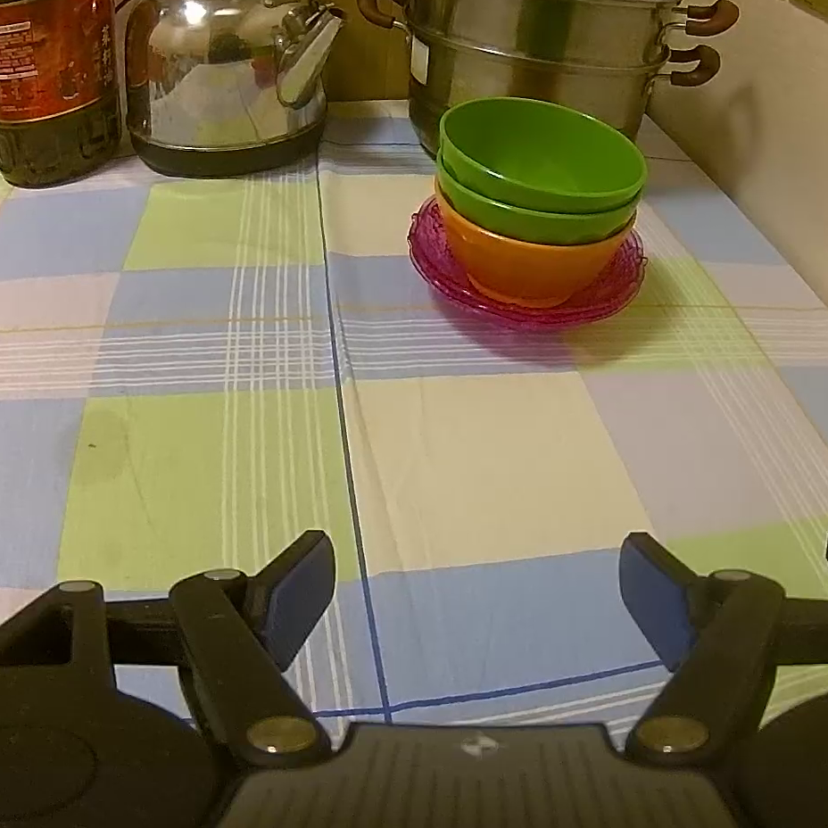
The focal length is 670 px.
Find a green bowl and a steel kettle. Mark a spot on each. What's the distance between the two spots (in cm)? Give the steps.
Green bowl: at (512, 221), depth ≈ 42.2 cm
Steel kettle: at (229, 37), depth ≈ 55.3 cm
Difference across the image ≈ 35.1 cm
Depth difference = 55.3 - 42.2 = 13.1 cm
Straight-line distance = sqrt(difference across the image^2 + depth difference^2) = sqrt(35.1^2 + 13.1^2) = 37.5 cm
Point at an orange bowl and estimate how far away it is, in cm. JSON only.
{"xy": [507, 269], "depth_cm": 45.5}
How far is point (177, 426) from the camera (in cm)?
40.4
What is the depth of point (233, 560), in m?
0.34
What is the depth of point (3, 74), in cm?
48.1
